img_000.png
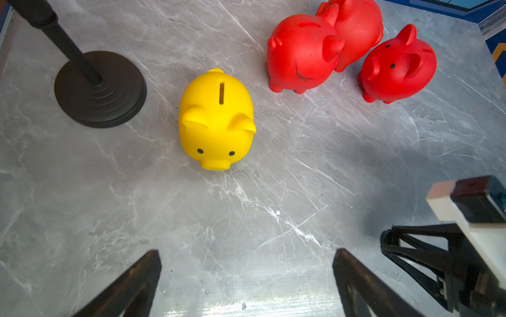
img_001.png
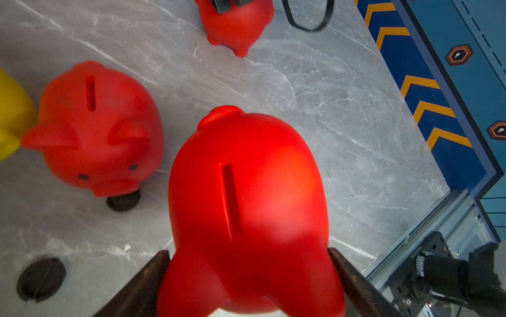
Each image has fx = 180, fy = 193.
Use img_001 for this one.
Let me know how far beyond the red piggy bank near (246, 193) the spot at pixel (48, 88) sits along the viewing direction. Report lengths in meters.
0.067 m
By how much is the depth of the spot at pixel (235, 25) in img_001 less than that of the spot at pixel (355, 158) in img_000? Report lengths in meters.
0.084 m
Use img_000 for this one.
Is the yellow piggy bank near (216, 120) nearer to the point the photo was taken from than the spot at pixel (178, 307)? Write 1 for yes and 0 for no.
1
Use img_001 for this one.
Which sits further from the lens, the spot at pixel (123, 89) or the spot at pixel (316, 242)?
The spot at pixel (123, 89)
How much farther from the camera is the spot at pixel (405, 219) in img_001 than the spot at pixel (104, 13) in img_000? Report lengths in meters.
0.105 m
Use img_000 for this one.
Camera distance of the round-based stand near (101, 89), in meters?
0.248 m
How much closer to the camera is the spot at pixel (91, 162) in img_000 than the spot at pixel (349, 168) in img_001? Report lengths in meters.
0.135 m
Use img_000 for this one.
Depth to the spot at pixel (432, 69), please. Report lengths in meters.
0.319 m
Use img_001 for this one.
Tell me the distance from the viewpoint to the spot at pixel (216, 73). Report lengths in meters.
0.315 m
